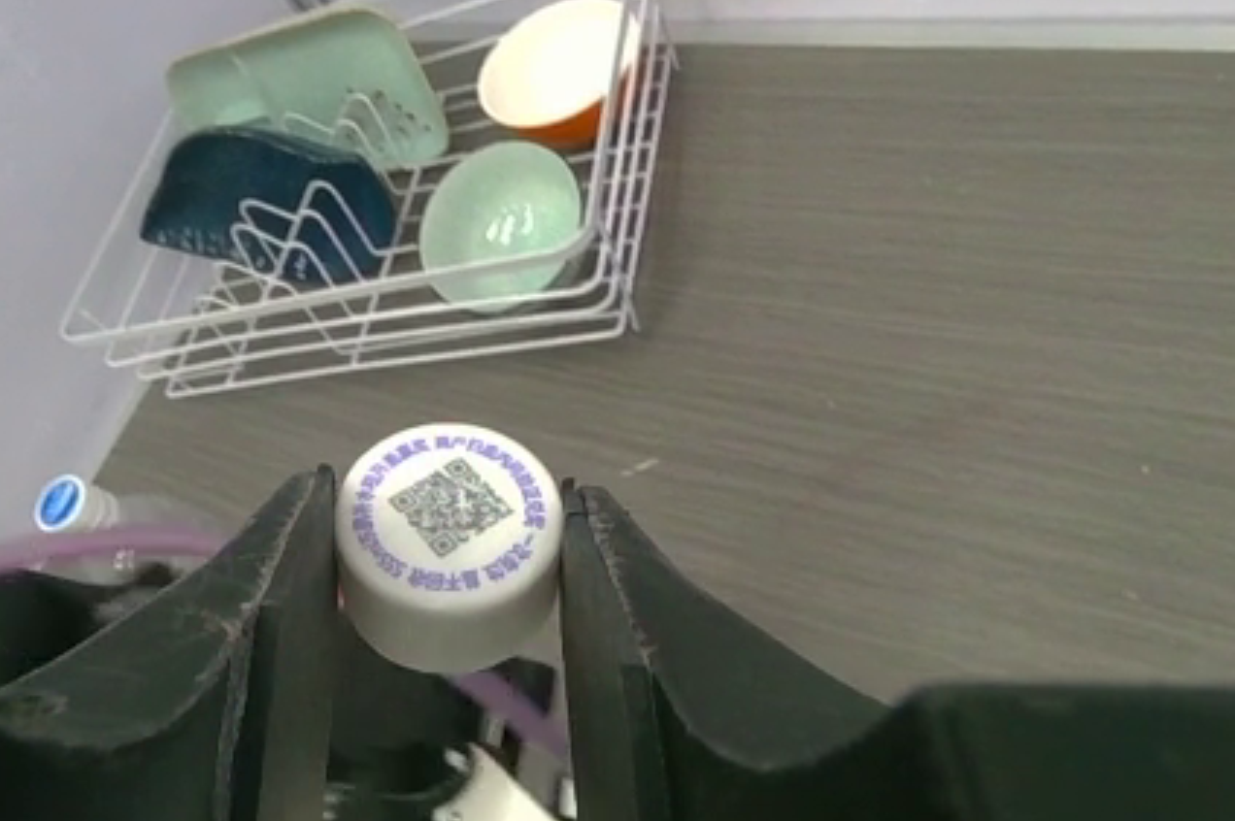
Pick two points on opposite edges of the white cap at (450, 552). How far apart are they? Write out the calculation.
Real size ≈ 3.1 cm
Endpoints: (450, 423), (450, 673)
Apparent size = 673 - 423 = 250 px
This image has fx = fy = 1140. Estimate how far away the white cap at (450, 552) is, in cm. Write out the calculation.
Depth = focal length · real size / apparent size = 1140 · 3.1 / 250 = 14.1 cm
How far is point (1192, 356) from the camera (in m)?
0.55
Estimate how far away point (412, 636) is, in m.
0.13
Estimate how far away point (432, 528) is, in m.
0.13
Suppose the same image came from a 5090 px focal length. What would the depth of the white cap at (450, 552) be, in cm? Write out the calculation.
Depth = focal length · real size / apparent size = 5090 · 3.1 / 250 = 63.1 cm
